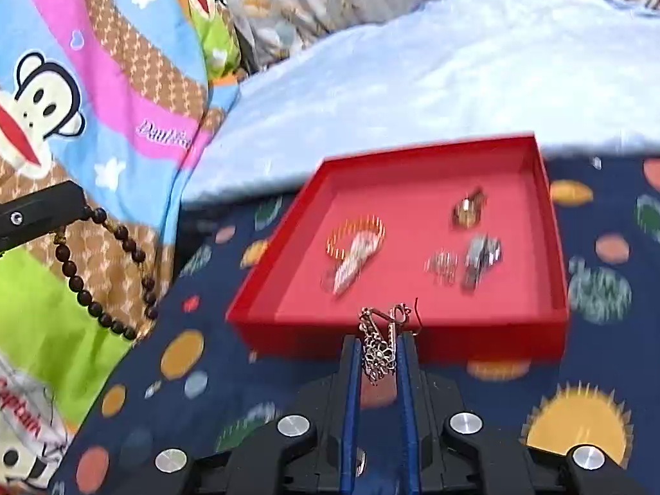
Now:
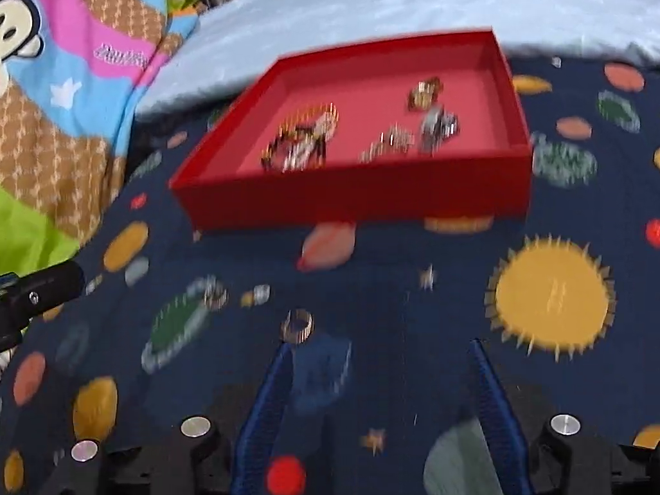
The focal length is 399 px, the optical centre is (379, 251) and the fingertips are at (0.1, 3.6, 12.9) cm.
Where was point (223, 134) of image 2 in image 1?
[273, 255]
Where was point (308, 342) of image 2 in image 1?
[361, 477]
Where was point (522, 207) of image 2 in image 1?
[558, 353]
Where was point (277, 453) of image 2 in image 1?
out of view
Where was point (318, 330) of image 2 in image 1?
[370, 468]
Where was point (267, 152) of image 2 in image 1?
[316, 272]
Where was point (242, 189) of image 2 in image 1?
[295, 329]
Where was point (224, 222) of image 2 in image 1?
[279, 348]
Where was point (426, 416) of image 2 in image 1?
out of view
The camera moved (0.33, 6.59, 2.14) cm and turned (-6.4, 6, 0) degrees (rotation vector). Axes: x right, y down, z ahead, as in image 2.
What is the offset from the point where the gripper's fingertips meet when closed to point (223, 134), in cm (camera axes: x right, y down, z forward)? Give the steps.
Same point in image 1: (273, 255)
Lens distortion: too large to triangulate
Depth: about 31.6 cm
Right of the camera: about -13.6 cm
Down from the camera: about -10.1 cm
From the fingertips = (right, down, depth) - fingertips = (-13.6, -10.1, 31.6) - (0.1, 3.6, 12.9) = (-13.7, -13.7, 18.7) cm
Would closing now pinch that exact spot? no
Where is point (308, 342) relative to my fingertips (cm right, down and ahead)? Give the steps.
Same point in image 1: (361, 477)
Lens distortion: too large to triangulate
Depth: about 20.7 cm
Right of the camera = (x - centre x) * depth / focal length = (308 - 379) * 20.7 / 399 = -3.7 cm
Down from the camera = (y - centre y) * depth / focal length = (342 - 251) * 20.7 / 399 = 4.7 cm
From the fingertips = (right, down, depth) - fingertips = (-3.7, 4.7, 20.7) - (0.1, 3.6, 12.9) = (-3.8, 1.1, 7.8) cm
Would closing now pinch that exact spot? no
